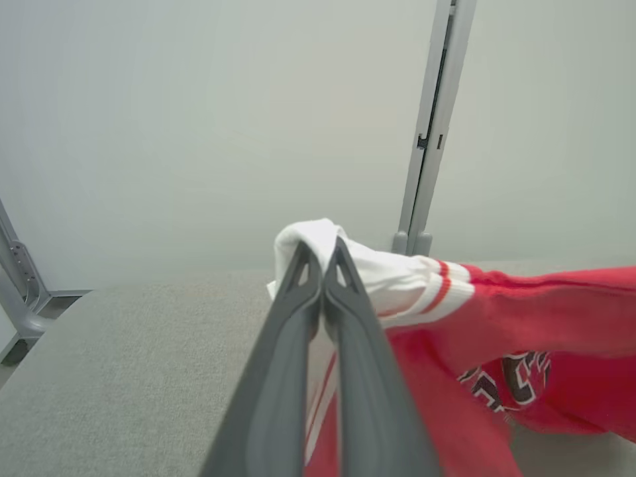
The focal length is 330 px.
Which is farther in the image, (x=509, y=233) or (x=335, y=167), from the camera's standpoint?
(x=509, y=233)

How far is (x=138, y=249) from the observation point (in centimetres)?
81.1

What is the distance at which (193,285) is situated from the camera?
1.520 ft

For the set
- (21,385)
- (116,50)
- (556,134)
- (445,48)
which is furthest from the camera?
(556,134)

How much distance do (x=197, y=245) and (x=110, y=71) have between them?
42.2 centimetres

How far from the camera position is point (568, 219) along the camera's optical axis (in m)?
0.89

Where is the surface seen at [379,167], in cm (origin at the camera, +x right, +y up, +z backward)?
(14.7, 17.0, -77.1)

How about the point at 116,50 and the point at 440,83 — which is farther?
the point at 440,83

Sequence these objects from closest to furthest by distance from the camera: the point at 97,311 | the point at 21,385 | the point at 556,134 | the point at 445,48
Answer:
the point at 21,385 → the point at 97,311 → the point at 445,48 → the point at 556,134

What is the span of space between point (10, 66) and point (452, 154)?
94.5cm

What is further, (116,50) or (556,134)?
(556,134)

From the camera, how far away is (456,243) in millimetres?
906

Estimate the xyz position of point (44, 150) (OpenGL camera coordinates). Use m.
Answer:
(-0.591, 0.191, -0.660)

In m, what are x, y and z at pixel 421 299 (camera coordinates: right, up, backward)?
(0.032, -0.019, -0.101)

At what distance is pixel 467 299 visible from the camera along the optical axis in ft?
0.35

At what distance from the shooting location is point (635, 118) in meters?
0.75

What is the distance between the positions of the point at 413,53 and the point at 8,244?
3.387ft

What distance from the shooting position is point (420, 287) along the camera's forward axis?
0.10m

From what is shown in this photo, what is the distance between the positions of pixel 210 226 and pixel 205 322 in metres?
0.45

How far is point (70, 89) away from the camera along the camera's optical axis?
23.86 inches

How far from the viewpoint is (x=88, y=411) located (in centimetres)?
30.0

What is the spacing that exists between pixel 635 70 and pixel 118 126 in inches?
45.30

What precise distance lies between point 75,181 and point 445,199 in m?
0.89
